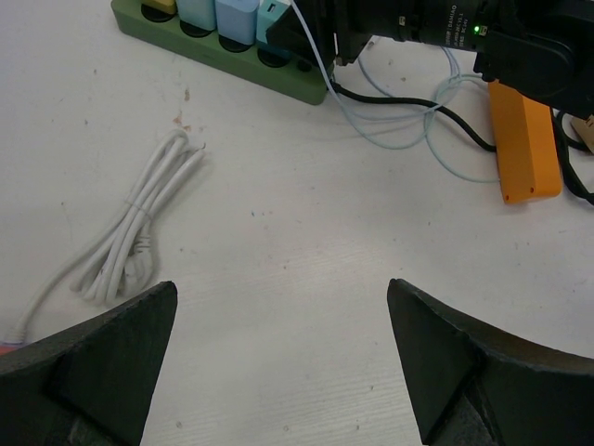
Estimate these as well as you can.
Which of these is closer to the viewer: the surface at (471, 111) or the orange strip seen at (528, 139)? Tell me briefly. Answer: I'd say the orange strip seen at (528, 139).
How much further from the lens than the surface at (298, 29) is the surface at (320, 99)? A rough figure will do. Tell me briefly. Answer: The surface at (320, 99) sits 3 inches further back.
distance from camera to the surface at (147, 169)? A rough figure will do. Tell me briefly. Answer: Somewhere near 13 inches.
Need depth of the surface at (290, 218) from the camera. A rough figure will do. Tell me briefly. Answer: Maybe 15 inches.
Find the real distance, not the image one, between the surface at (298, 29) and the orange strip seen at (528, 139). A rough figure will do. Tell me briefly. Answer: Roughly 10 inches in a straight line.
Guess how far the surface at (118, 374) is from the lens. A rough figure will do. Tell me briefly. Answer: Around 4 inches.
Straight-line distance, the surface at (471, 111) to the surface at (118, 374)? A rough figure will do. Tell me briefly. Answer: The distance is about 18 inches.
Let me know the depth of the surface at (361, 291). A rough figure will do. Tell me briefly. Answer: The camera is 14 inches from the surface at (361, 291).
